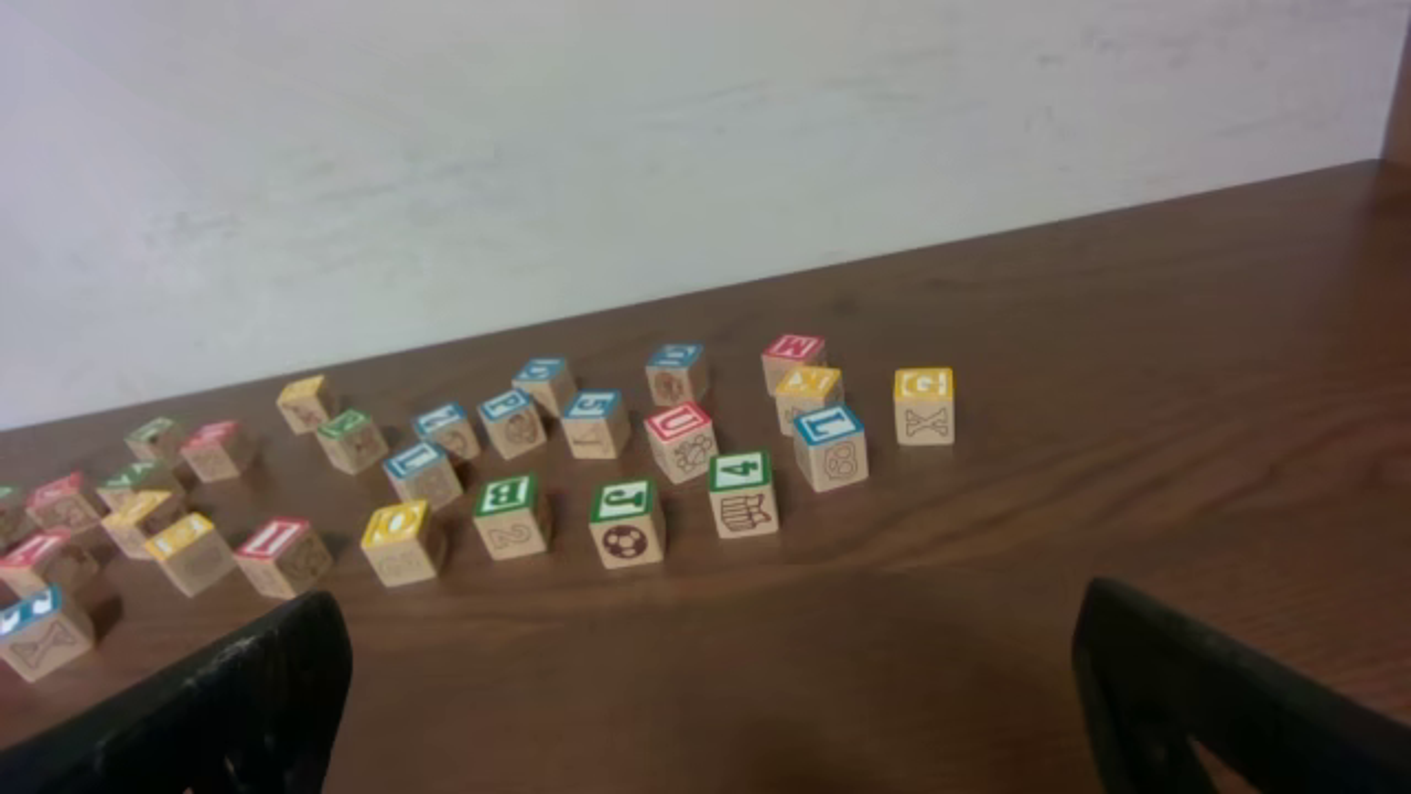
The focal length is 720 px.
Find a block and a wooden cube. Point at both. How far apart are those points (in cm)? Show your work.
Block: pixel (625, 521), depth ≈ 33.8 cm
Wooden cube: pixel (281, 559), depth ≈ 36.6 cm
Gap in the image plane ≈ 18.2 cm
Depth gap = 36.6 − 33.8 = 2.8 cm
Distance = √(gap in the image plane² + depth gap²) = √(18.2² + 2.8²) = 18.4 cm
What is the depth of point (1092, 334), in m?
0.446
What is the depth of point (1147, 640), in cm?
7.7
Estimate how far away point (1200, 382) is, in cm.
38.5
